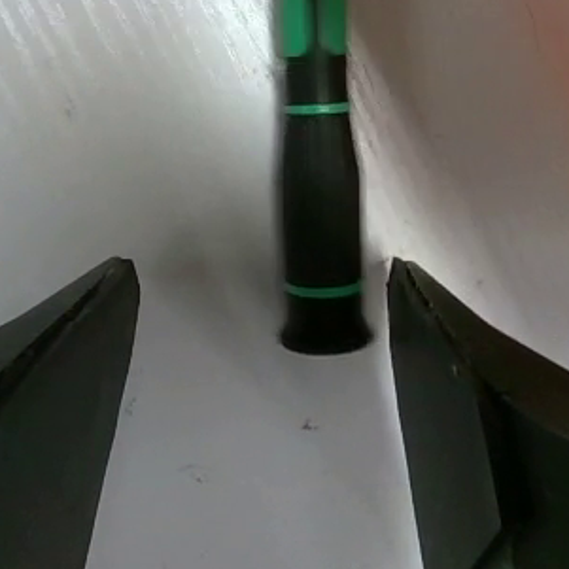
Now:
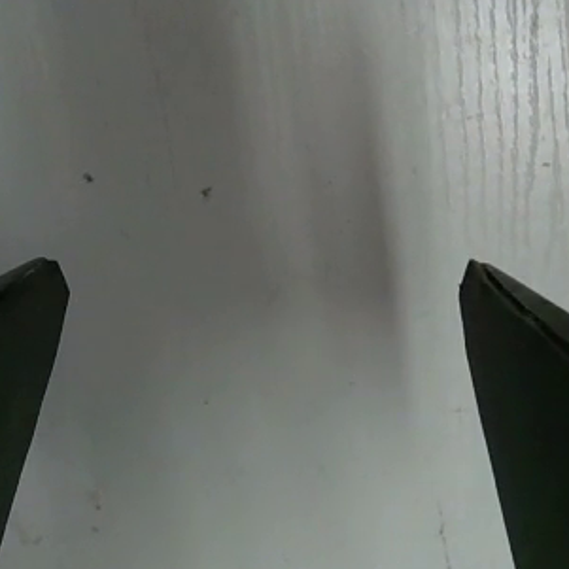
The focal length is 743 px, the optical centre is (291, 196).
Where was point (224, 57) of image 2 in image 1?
out of view
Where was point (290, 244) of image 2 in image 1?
out of view
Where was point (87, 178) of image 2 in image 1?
out of view
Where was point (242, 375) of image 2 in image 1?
out of view
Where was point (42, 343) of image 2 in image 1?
on the gripper
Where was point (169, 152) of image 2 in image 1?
out of view
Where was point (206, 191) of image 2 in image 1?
out of view
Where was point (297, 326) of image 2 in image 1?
out of view
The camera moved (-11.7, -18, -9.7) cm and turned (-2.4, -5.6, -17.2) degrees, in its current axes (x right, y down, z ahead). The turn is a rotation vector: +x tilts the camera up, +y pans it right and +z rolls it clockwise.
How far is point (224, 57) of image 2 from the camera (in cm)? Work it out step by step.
Match in image 1: out of view, so can't triangulate
Depth ≈ 20.3 cm
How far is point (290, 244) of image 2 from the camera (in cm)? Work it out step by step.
Match in image 1: out of view, so can't triangulate
Depth ≈ 21.6 cm
